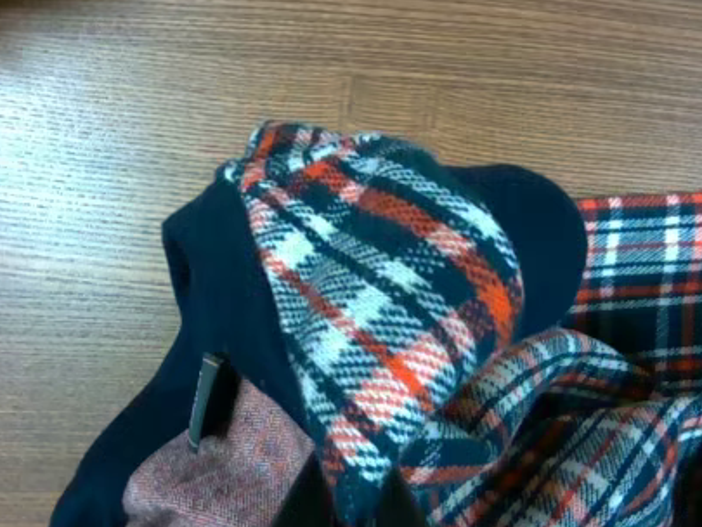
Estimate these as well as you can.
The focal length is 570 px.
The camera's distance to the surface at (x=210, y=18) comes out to 236 millimeters.
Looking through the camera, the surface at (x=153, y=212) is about 235 millimeters away.
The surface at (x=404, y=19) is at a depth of 241 millimeters.
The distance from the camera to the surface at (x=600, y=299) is 245 millimeters.
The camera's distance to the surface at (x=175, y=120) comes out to 235 millimeters.
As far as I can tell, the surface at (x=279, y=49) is 238 millimeters from the camera.
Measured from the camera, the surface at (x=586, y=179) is 247 millimeters away.
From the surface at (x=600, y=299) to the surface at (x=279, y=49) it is 175 millimeters.
